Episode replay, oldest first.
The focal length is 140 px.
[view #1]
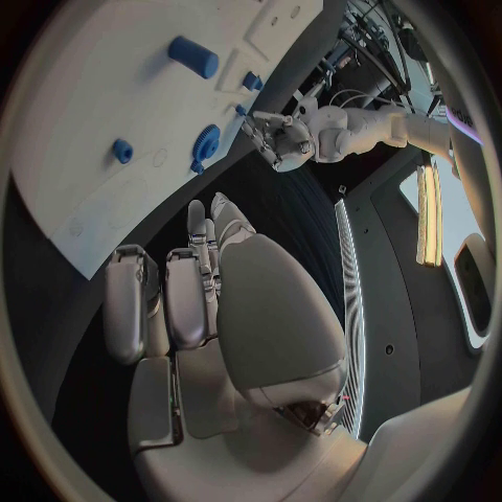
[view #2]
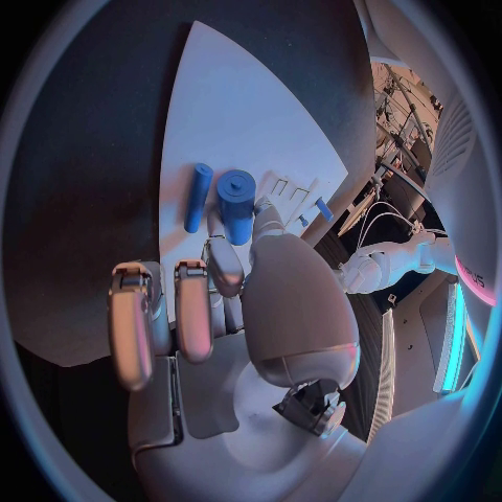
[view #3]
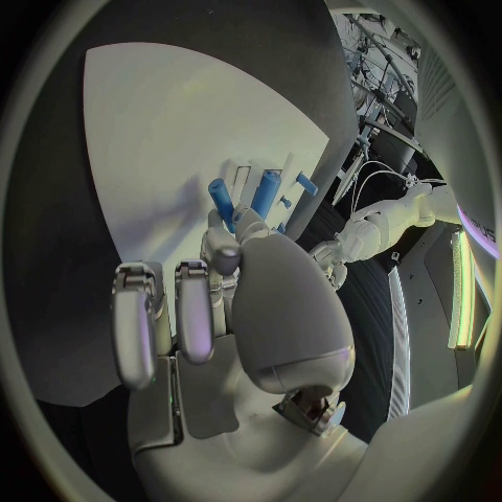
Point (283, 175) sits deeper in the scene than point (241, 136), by 0.09m.
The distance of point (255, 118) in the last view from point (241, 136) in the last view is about 0.02m.
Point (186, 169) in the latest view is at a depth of 0.10m.
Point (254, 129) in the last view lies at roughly 0.12m from the camera.
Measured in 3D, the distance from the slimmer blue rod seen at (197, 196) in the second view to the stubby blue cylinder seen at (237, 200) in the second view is 0.03m.
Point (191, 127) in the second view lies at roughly 0.07m from the camera.
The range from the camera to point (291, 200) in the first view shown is 1.37m.
